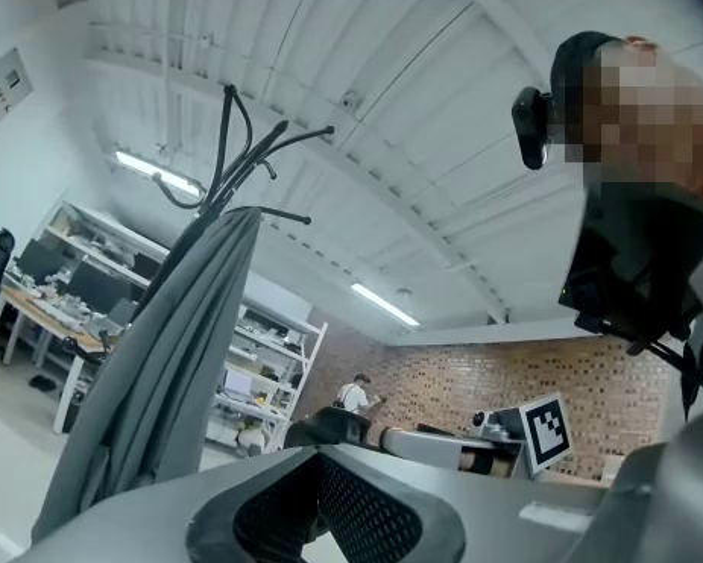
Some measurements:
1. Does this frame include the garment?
Yes.
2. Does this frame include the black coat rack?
Yes.
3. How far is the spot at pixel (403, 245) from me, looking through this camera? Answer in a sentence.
Seen from the camera, the spot at pixel (403, 245) lies at a depth of 8 feet.
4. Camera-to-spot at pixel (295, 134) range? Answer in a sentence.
Relative to the camera, the spot at pixel (295, 134) sits at a depth of 5 feet.
